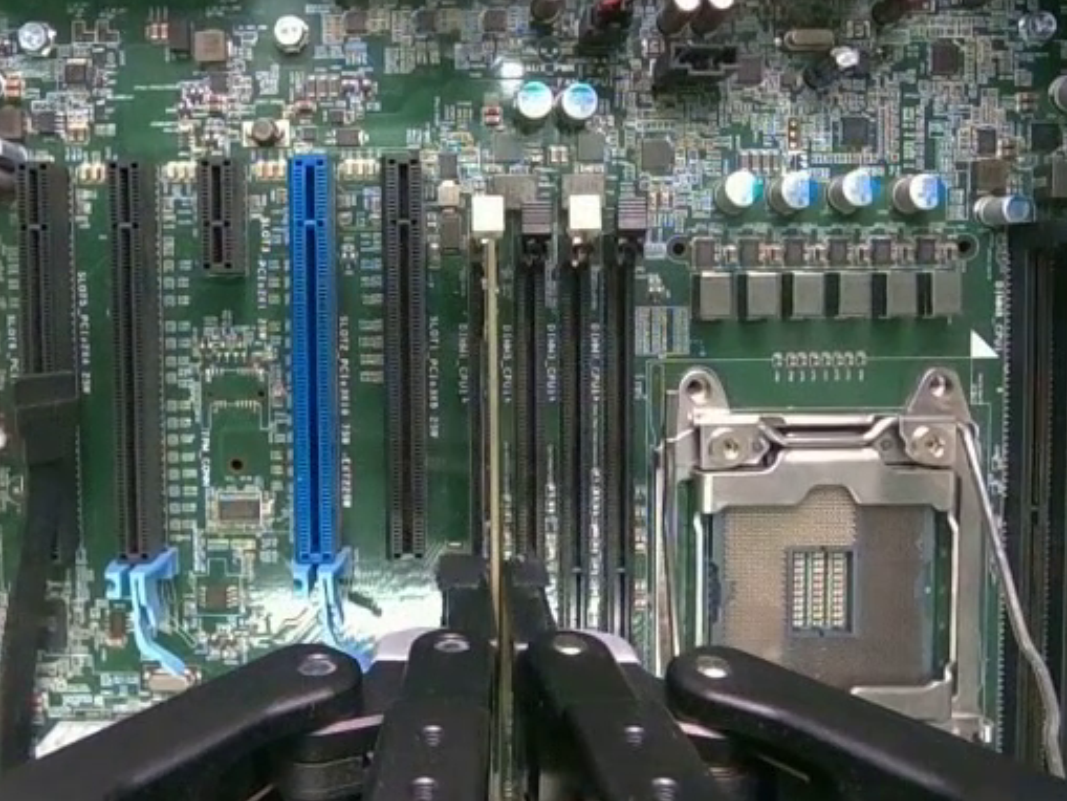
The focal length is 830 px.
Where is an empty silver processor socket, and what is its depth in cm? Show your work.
Pixel: (816, 569)
Opposite edges: (684, 546), (984, 546)
Size in the image = 984 - 684 = 300 px
Actual size ≈ 7.0 cm
Distance from the camera = focal length * actual size / size in the image = 830 * 7.0 / 300 = 19.4 cm
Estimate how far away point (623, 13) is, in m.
0.172
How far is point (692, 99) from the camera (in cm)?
18.9
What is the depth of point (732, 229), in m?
0.189
